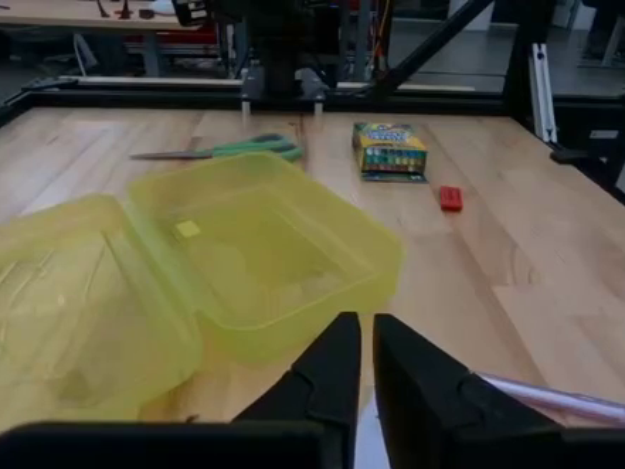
Would a rightward motion of the gripper carry it away from the yellow-green crayon box at (x=391, y=155)? (yes/no)

no

For alignment with the gripper, which side of the frame should the red eraser be shifted toward?

left

